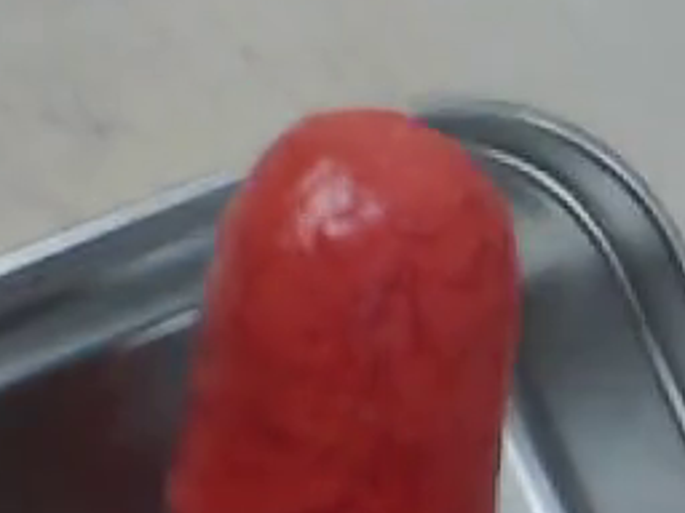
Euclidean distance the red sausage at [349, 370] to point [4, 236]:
5.7 in
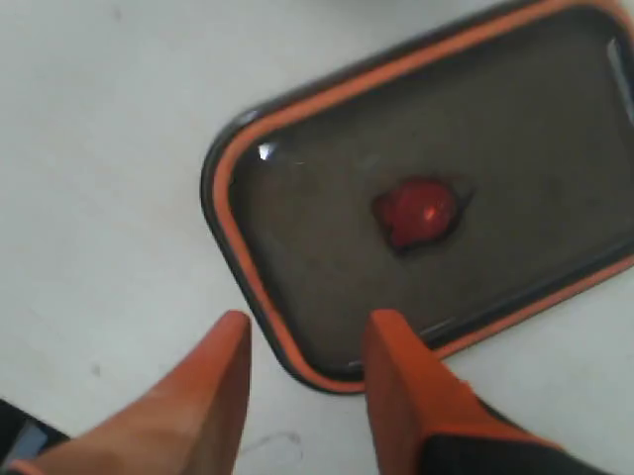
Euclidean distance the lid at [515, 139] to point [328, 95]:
3.8 in
